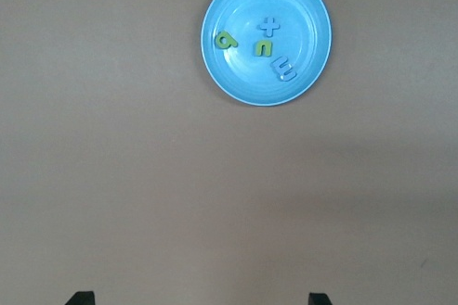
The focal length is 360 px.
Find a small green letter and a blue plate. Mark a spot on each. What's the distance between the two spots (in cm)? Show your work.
Small green letter: at (224, 39), depth ≈ 56.7 cm
Blue plate: at (265, 34), depth ≈ 56.7 cm
Offset in the image plane ≈ 6.5 cm
Depth offset = 56.7 − 56.7 = 0.0 cm
Total distance = √(offset in the image plane² + depth offset²) = √(6.5² + 0.0²) = 6.5 cm
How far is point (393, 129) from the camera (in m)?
0.596
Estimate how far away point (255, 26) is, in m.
0.565
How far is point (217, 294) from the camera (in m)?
0.675
